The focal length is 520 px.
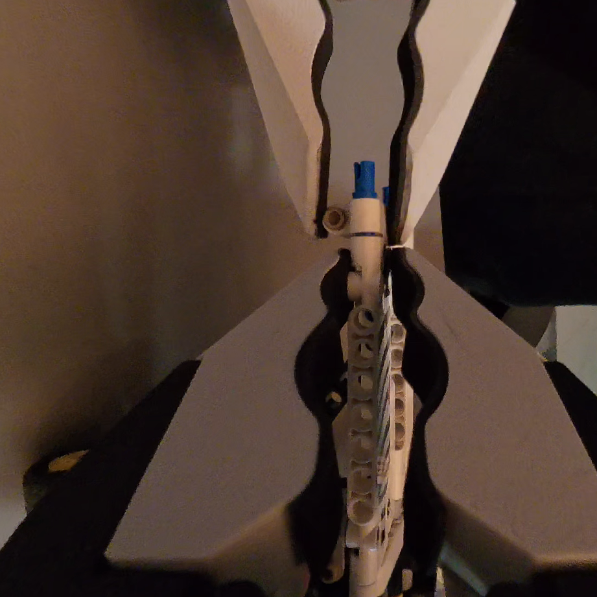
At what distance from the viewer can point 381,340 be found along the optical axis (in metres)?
0.129

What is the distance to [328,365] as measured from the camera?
0.345 ft

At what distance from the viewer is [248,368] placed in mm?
97

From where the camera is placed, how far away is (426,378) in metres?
0.100

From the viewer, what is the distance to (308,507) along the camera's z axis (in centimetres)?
7.1

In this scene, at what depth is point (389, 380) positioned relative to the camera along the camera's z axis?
0.136 m
